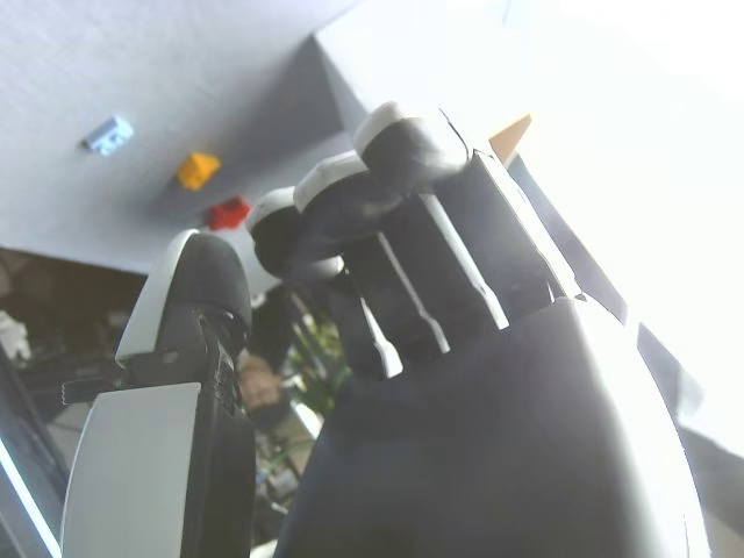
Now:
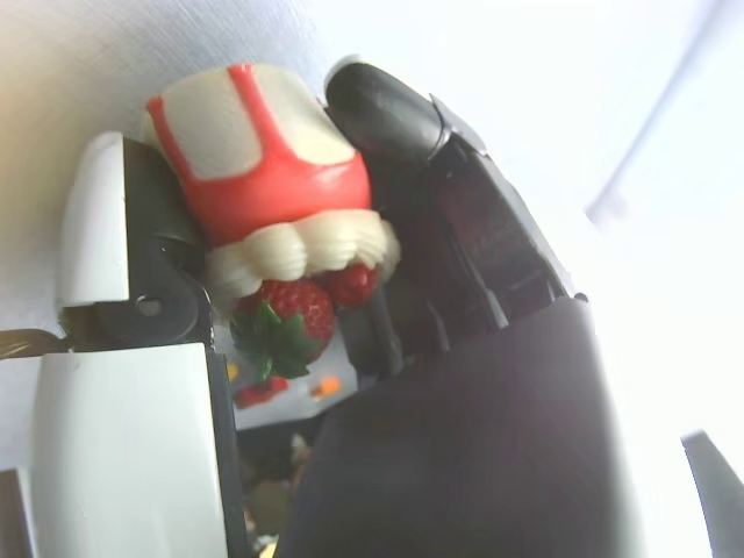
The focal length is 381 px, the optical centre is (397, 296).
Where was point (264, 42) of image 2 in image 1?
out of view
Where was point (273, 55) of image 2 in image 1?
out of view
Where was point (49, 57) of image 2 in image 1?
out of view
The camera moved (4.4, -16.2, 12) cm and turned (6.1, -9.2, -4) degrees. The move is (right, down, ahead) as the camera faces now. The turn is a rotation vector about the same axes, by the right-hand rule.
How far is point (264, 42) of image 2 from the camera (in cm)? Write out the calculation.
Match in image 1: out of view, so can't triangulate
Depth ≈ 11.7 cm
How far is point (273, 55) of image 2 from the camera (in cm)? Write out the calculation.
Match in image 1: out of view, so can't triangulate
Depth ≈ 12.1 cm
